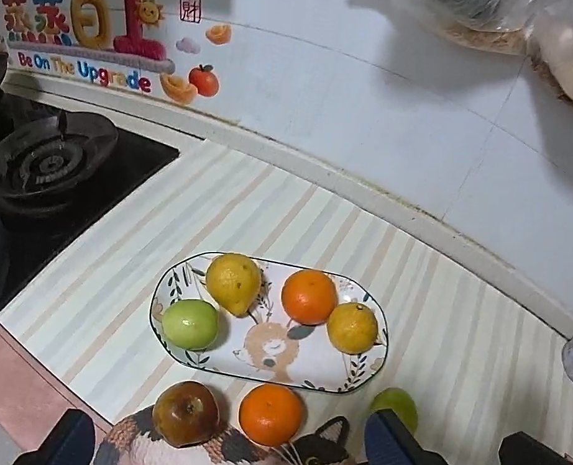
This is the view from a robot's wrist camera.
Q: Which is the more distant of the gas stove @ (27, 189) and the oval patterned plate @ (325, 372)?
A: the gas stove
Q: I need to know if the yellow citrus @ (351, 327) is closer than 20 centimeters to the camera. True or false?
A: false
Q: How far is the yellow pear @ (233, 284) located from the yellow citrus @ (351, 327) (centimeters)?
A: 13.5 centimeters
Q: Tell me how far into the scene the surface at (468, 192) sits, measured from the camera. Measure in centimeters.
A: 51.4 centimeters
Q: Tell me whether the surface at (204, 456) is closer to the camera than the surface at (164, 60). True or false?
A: true
